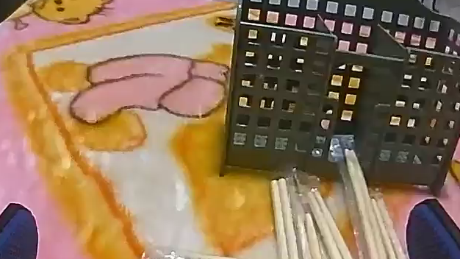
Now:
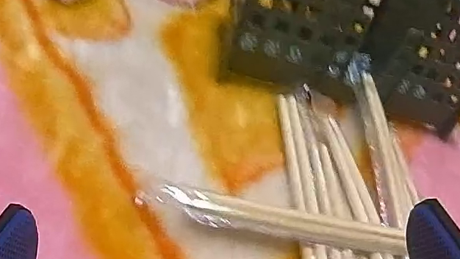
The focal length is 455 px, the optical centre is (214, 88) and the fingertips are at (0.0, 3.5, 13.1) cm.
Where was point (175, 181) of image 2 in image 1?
[177, 250]
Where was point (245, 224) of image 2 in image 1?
out of view
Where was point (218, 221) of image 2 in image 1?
out of view
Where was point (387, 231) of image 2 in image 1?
out of view
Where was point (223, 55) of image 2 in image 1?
[223, 153]
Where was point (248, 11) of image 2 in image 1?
[235, 113]
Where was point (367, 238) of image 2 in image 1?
out of view
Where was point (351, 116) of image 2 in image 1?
[338, 188]
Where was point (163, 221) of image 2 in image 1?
out of view
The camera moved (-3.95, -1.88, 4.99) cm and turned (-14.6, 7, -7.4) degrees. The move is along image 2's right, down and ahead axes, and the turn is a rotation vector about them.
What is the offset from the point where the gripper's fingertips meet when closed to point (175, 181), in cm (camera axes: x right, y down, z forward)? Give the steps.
Same point in image 1: (177, 250)
Lens distortion: small
Corrected for the turn = (177, 250) rotated by (14.6, -7, 7.4) degrees = (111, 121)
Parallax in x = 111 - 175 = -64 px
Pixels from centre = 111 - 214 = -103 px
Depth = (focal length * move right - pixels from centre * move ahead) / parallax = (455 * (-3.95) - (-103) * 4.99) / (-64) = (-1797.25 - (-513.97)) / (-64) = -1283.28 / (-64) = 20.1 cm
Right of the camera = (x - centre x) * depth / focal length = (175 - 214) * 20.1 / 455 = -1.7 cm
Down from the camera = (y - centre y) * depth / focal length = (181 - 88) * 20.1 / 455 = 4.1 cm
From the fingertips = (right, down, depth) - fingertips = (-1.7, 4.1, 20.1) - (0.0, 3.5, 13.1) = (-1.7, 0.6, 7.0) cm
Between the fingers? no
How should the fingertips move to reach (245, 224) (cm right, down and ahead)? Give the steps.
Same point in image 1: out of view, so can't triangulate
Depth ≈ 17.7 cm
Right of the camera ≈ 1.2 cm
Down from the camera ≈ 5.5 cm
From the fingertips = (right, down, depth) - fingertips = (1.2, 5.5, 17.7) - (0.0, 3.5, 13.1) = (1.2, 2.0, 4.6) cm
Between the fingers? no
